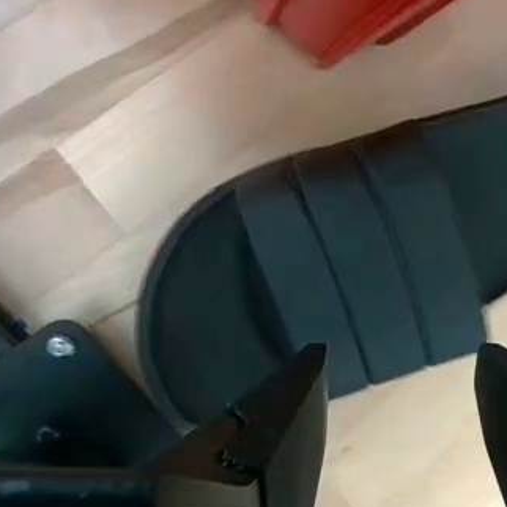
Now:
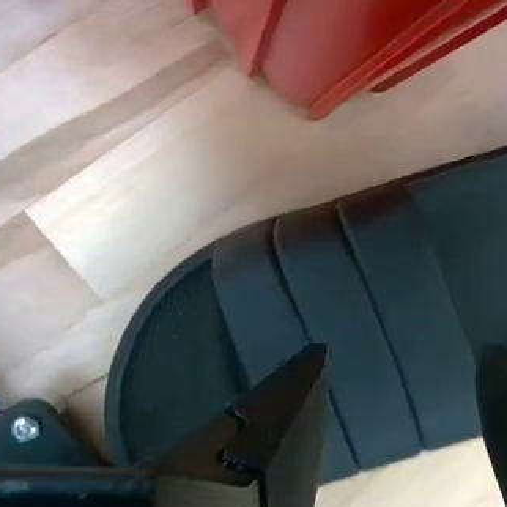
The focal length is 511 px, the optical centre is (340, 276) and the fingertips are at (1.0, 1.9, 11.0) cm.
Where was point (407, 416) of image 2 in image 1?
[416, 330]
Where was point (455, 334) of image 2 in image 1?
[462, 261]
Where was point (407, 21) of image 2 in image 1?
out of view
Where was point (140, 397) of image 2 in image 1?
[171, 322]
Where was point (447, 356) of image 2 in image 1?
[453, 277]
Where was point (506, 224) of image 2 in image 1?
[503, 166]
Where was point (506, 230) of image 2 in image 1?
[503, 172]
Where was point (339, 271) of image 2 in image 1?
[357, 200]
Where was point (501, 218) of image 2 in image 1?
[499, 160]
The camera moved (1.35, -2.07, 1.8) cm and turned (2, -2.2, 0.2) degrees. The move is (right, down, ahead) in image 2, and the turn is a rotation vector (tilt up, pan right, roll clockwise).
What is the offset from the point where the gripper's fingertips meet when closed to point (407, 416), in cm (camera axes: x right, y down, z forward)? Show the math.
Match in image 1: (416, 330)
Lens distortion: small
With the camera's turn undone = (416, 330) rotated by (-2, 2.2, -0.2) degrees = (437, 348)
Disparity in y = 348 − 416 = -68 px
Pixels from centre = 348 − 276 = 72 px
Depth = (focal length × move down − pixels from centre × move ahead) / disparity = (511 × (-2.07) − 72 × 1.8) / (-68) = (-1057.77 − 129.6) / (-68) = -1187.37 / (-68) = 17.5 cm
Right of the camera = (x − centre x) × depth / focal length = (407 − 340) × 17.5 / 511 = 2.3 cm
Down from the camera = (y − centre y) × depth / focal length = (416 − 276) × 17.5 / 511 = 4.8 cm
From the fingertips = (right, down, depth) − fingertips = (2.3, 4.8, 17.5) − (1.0, 1.9, 11.0) = (1.3, 2.9, 6.5) cm
Between the fingers? no
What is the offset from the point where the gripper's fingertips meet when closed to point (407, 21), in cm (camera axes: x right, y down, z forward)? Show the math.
Match in image 1: out of view, so can't triangulate
Depth ≈ 13.0 cm
Right of the camera = (x − centre x) × depth / focal length = (407 − 340) × 13.0 / 511 = 1.7 cm
Down from the camera = (y − centre y) × depth / focal length = (21 − 276) × 13.0 / 511 = -6.5 cm
From the fingertips = (right, down, depth) − fingertips = (1.7, -6.5, 13.0) − (1.0, 1.9, 11.0) = (0.7, -8.4, 2.0) cm
Between the fingers? no
